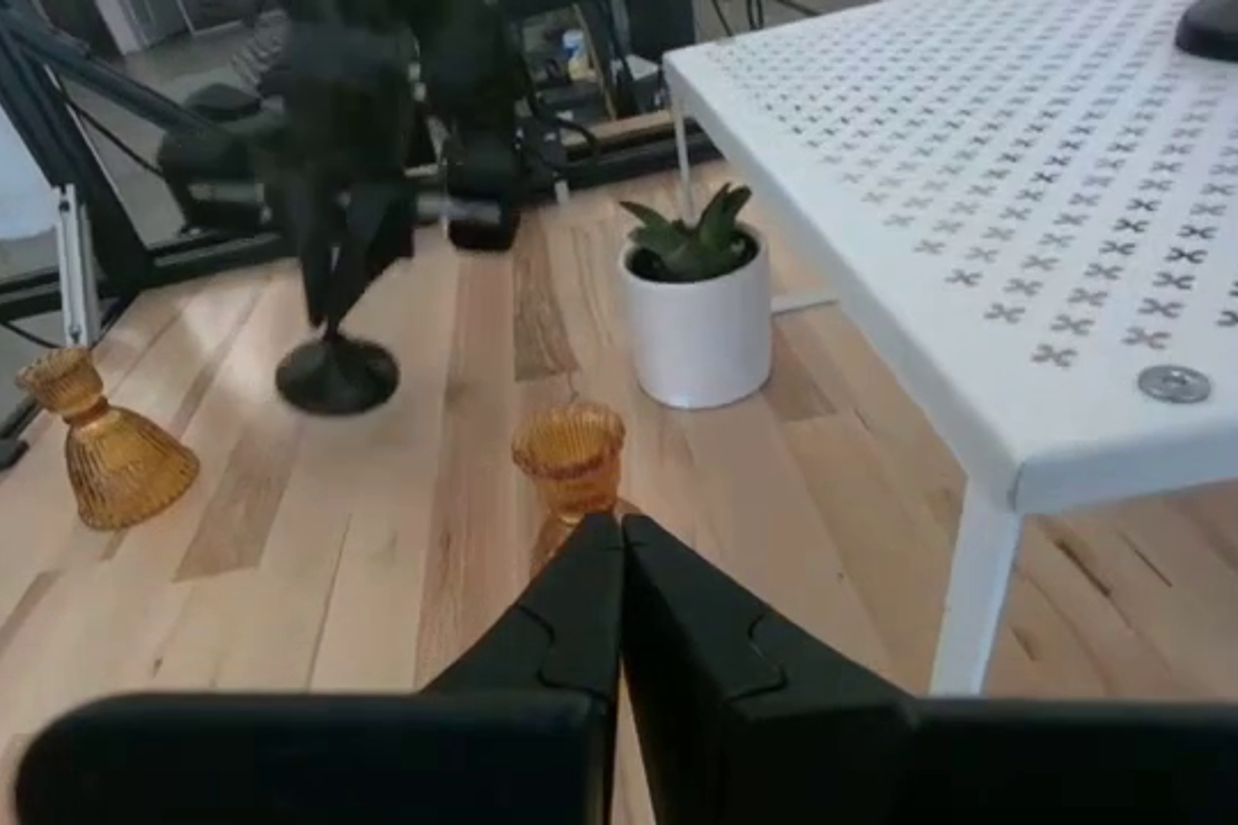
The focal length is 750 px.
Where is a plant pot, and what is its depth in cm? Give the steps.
Position in the image: (698, 321)
Edges: (631, 331), (769, 309)
Size in pixels = sqrt((769 - 631)^2 + (331 - 309)^2) = 140 px
Real size ≈ 6.9 cm
Distance = focal length * real size / size in pixels = 750 * 6.9 / 140 = 37.0 cm
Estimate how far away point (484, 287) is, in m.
0.552
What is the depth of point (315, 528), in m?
0.376
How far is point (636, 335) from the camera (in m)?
0.390
